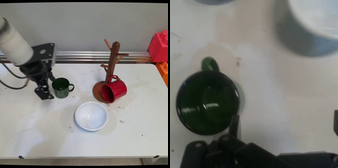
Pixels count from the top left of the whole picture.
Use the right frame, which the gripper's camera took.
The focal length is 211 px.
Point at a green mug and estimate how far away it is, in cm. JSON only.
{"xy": [208, 102], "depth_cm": 36.3}
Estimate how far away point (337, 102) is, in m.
0.33
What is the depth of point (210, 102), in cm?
36.3
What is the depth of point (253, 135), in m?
0.35
